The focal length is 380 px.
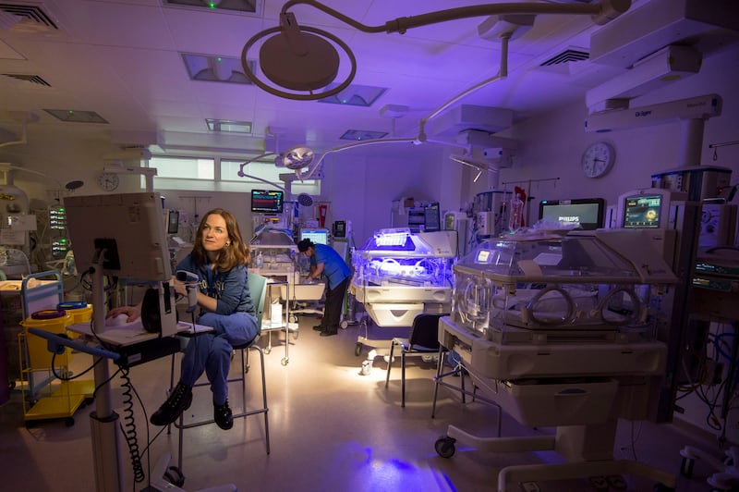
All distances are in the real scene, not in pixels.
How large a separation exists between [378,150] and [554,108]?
12.2 feet

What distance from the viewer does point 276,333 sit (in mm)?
5098

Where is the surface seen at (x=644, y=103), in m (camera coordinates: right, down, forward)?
(2.57, -1.34, 3.55)

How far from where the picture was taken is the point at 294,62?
1.41 metres

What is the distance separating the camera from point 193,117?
5.41 metres

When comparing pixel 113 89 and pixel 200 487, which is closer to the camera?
pixel 200 487

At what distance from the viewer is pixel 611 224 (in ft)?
8.94

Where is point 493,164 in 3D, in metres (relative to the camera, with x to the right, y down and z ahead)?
(1.62, -1.07, 4.95)

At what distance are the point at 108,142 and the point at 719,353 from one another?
852cm

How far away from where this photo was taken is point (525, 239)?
7.04 feet

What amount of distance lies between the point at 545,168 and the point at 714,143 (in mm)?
1876

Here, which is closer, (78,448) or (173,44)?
(78,448)

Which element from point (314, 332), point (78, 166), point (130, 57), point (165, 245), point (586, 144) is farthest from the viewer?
point (78, 166)

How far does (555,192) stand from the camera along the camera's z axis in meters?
4.58

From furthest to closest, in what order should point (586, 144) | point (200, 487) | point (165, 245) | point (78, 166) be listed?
point (78, 166) → point (586, 144) → point (200, 487) → point (165, 245)

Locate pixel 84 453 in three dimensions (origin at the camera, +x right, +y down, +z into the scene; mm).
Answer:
(-1800, 1310, 2396)

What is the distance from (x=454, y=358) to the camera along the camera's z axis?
11.2 feet

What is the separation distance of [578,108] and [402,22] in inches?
150

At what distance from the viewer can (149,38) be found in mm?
3012

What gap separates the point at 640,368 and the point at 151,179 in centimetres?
637

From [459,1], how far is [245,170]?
6.45 m

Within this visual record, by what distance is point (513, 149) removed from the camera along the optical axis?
16.6ft

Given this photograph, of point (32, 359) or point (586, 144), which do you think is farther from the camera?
point (586, 144)
